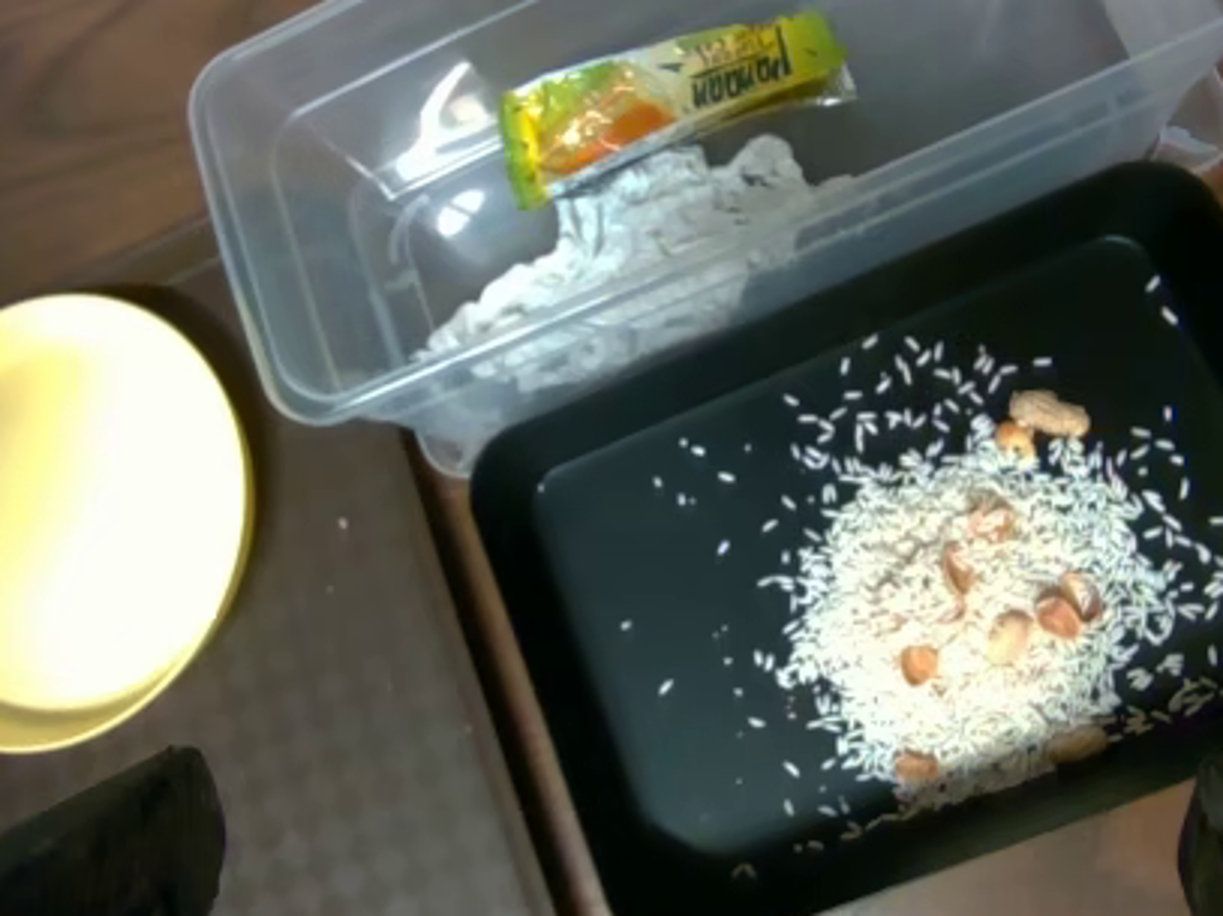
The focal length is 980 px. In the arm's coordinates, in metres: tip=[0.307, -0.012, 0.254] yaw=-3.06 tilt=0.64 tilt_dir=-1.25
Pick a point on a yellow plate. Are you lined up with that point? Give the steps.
Yellow plate: pixel (46, 533)
Going straight down, the gripper lands at: (818, 716)
Gap right in the image ≈ -0.322 m
Gap up in the image ≈ 0.070 m
Image right, in the arm's axes = (cos(yaw), sin(yaw)) = (cos(-3.06), sin(-3.06)) = (-0.997, -0.082)
Image up, in the arm's axes = (-sin(yaw), cos(yaw)) = (0.082, -0.997)
Move = gap right * image right + gap up * image up = -0.322 * (-0.997, -0.082) + 0.070 * (0.082, -0.997) = (0.327, -0.043) m
Goal = tip + move = (0.307, -0.012) + (0.327, -0.043) = (0.634, -0.055) m
Distance to move = sqrt(0.327^2 + (-0.043)^2) = 0.330 m
Lined up (within 0.02 m)? 0.330 >= 0.02, so no
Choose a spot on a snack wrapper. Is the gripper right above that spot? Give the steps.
Snack wrapper: pixel (599, 112)
Going straight down, the gripper lands at: (818, 716)
Gap right in the image ≈ -0.076 m
Gap up in the image ≈ 0.221 m
Image right, in the arm's axes = (cos(yaw), sin(yaw)) = (cos(-3.06), sin(-3.06)) = (-0.997, -0.082)
Image up, in the arm's axes = (-sin(yaw), cos(yaw)) = (0.082, -0.997)
Move = gap right * image right + gap up * image up = -0.076 * (-0.997, -0.082) + 0.221 * (0.082, -0.997) = (0.094, -0.214) m
Goal = tip + move = (0.307, -0.012) + (0.094, -0.214) = (0.401, -0.226) m
Distance to move = sqrt(0.094^2 + (-0.214)^2) = 0.234 m
Lined up (within 0.02 m)? 0.234 >= 0.02, so no
